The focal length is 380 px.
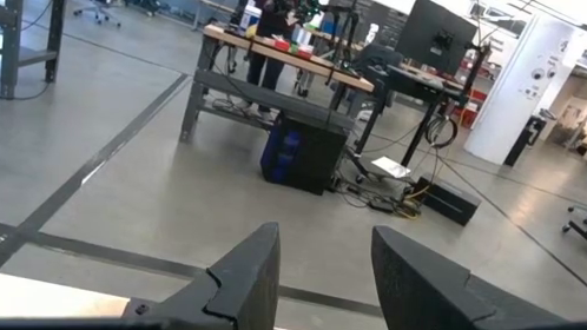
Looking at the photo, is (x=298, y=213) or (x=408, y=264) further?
(x=298, y=213)

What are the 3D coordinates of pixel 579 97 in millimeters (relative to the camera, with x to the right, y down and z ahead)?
(3580, -848, 4765)

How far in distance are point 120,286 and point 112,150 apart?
0.950 metres

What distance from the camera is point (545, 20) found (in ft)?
11.896

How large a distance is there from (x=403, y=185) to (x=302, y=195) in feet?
2.897

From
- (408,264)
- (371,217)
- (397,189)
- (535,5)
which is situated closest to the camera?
(408,264)

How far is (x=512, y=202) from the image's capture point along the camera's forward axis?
10.574ft

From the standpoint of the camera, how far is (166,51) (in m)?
3.800

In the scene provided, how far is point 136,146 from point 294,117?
2.869 ft

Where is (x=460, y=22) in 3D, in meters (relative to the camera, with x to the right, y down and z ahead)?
(0.986, -0.839, 2.266)

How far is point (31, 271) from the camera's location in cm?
115.8

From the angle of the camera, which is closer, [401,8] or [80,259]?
[80,259]

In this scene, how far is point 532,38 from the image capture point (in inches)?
145.27

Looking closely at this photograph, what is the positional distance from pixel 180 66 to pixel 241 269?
368.5 centimetres

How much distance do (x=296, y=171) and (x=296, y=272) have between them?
2.460ft

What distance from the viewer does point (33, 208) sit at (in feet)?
4.606

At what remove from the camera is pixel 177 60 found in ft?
11.888

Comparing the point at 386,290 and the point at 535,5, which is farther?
the point at 535,5

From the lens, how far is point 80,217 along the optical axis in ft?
4.745

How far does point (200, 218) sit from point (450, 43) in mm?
1754

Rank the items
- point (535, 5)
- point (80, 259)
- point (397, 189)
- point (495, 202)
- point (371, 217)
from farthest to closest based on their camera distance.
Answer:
1. point (535, 5)
2. point (495, 202)
3. point (397, 189)
4. point (371, 217)
5. point (80, 259)

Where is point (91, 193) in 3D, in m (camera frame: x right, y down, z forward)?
(-0.854, 0.123, 1.598)

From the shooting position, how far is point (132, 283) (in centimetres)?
124.9
